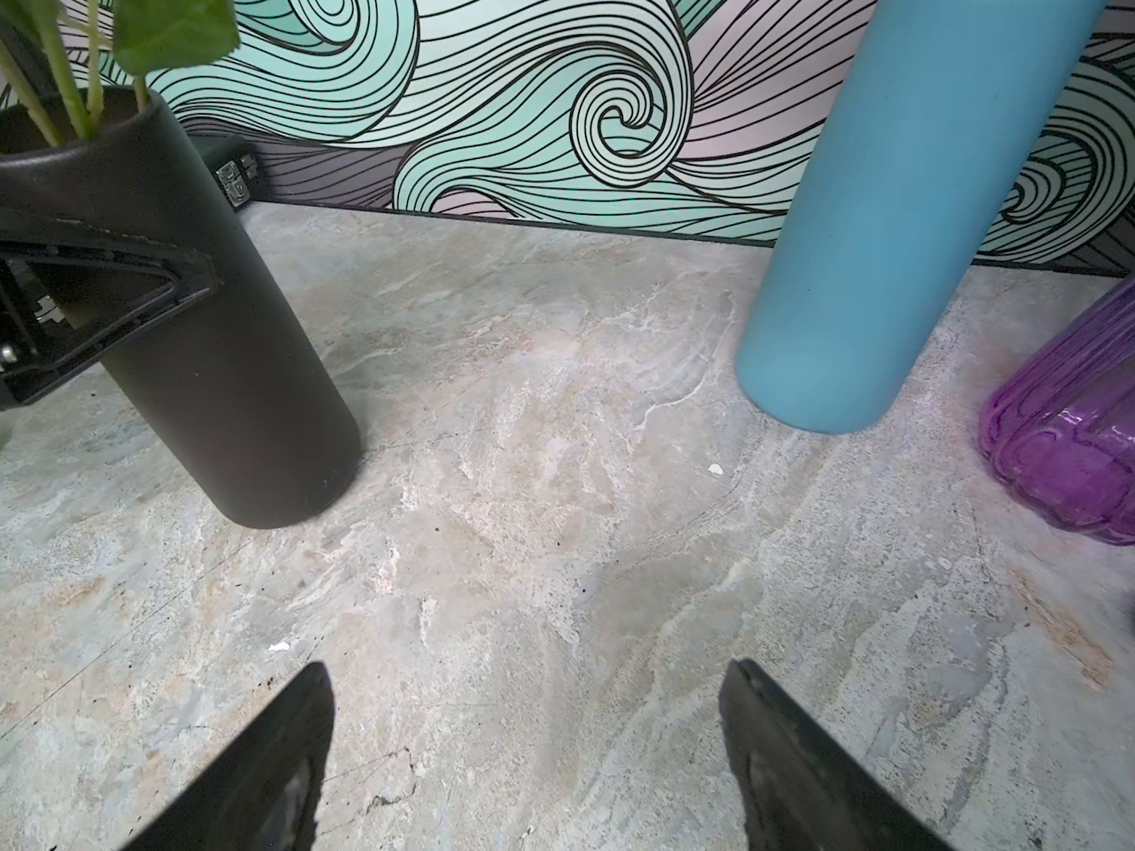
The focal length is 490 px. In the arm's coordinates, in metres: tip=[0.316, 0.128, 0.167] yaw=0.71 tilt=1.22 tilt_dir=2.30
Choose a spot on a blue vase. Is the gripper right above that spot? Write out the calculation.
Blue vase: at (967, 57)
Spot straight below the gripper: (546, 813)
Error right in the image ≈ 0.176 m
Error up in the image ≈ 0.196 m
Image right, in the arm's axes = (cos(yaw), sin(yaw)) = (cos(0.71), sin(0.71)) = (0.758, 0.652)
Image up, in the arm's axes = (-sin(yaw), cos(yaw)) = (-0.652, 0.758)
Move = error right × image right + error up × image up = 0.176 × (0.758, 0.652) + 0.196 × (-0.652, 0.758) = (0.006, 0.263) m
Goal = tip + move = (0.316, 0.128) + (0.006, 0.263) = (0.322, 0.391) m
Distance to move = √(0.006² + 0.263²) = 0.263 m
Lined up (within 0.02 m)? 0.263 ≥ 0.02, so no
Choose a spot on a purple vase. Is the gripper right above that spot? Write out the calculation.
Purple vase: at (1094, 423)
Spot straight below the gripper: (546, 813)
Error right in the image ≈ 0.284 m
Error up in the image ≈ 0.139 m
Image right, in the arm's axes = (cos(yaw), sin(yaw)) = (cos(0.71), sin(0.71)) = (0.758, 0.652)
Image up, in the arm's axes = (-sin(yaw), cos(yaw)) = (-0.652, 0.758)
Move = error right × image right + error up × image up = 0.284 × (0.758, 0.652) + 0.139 × (-0.652, 0.758) = (0.125, 0.291) m
Goal = tip + move = (0.316, 0.128) + (0.125, 0.291) = (0.441, 0.419) m
Distance to move = √(0.125² + 0.291²) = 0.317 m
Lined up (within 0.02 m)? 0.317 ≥ 0.02, so no
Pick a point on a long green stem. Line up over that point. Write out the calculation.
Long green stem: at (1, 54)
Spot straight below the gripper: (546, 813)
Error right in the image ≈ -0.159 m
Error up in the image ≈ 0.150 m
Image right, in the arm's axes = (cos(yaw), sin(yaw)) = (cos(0.71), sin(0.71)) = (0.758, 0.652)
Image up, in the arm's axes = (-sin(yaw), cos(yaw)) = (-0.652, 0.758)
Move = error right × image right + error up × image up = -0.159 × (0.758, 0.652) + 0.150 × (-0.652, 0.758) = (-0.218, 0.010) m
Goal = tip + move = (0.316, 0.128) + (-0.218, 0.010) = (0.098, 0.138) m
Distance to move = √((-0.218)² + 0.010²) = 0.218 m
Lined up before moving (within 0.02 m)? 0.218 ≥ 0.02, so no
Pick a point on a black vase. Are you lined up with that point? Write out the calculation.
Black vase: at (223, 377)
Spot straight below the gripper: (546, 813)
Error right in the image ≈ -0.149 m
Error up in the image ≈ 0.145 m
Image right, in the arm's axes = (cos(yaw), sin(yaw)) = (cos(0.71), sin(0.71)) = (0.758, 0.652)
Image up, in the arm's axes = (-sin(yaw), cos(yaw)) = (-0.652, 0.758)
Move = error right × image right + error up × image up = -0.149 × (0.758, 0.652) + 0.145 × (-0.652, 0.758) = (-0.207, 0.013) m
Goal = tip + move = (0.316, 0.128) + (-0.207, 0.013) = (0.109, 0.141) m
Distance to move = √((-0.207)² + 0.013²) = 0.207 m
Lined up (within 0.02 m)? 0.207 ≥ 0.02, so no
